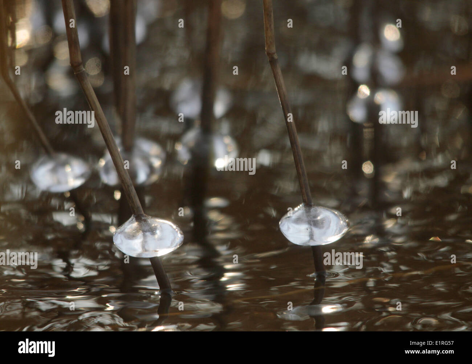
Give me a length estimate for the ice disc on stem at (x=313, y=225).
1.8 inches
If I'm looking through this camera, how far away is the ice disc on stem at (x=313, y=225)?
19.4 inches
